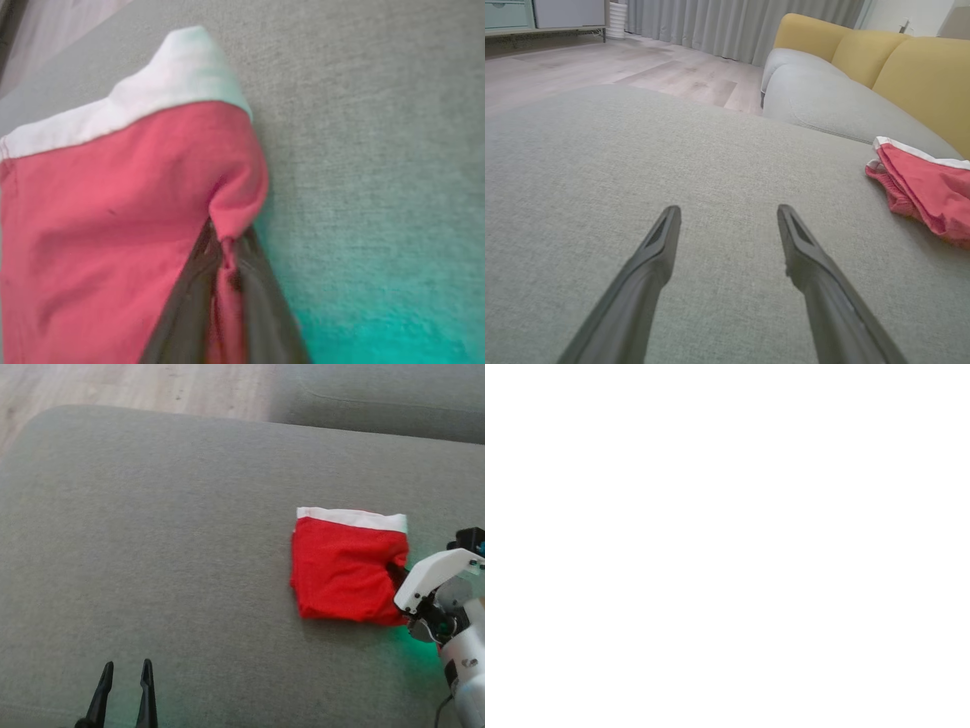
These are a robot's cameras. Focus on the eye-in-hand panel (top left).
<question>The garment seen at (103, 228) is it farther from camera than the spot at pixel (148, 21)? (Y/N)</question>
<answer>N</answer>
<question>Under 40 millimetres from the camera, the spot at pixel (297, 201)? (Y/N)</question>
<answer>N</answer>
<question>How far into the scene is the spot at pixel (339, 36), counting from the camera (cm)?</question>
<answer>Estimated at 11 centimetres.</answer>
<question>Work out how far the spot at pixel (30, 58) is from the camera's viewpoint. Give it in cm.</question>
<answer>Depth: 140 centimetres.</answer>
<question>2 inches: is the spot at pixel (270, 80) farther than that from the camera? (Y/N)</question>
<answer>Y</answer>
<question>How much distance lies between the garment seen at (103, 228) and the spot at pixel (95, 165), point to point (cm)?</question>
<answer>Approximately 3 centimetres.</answer>
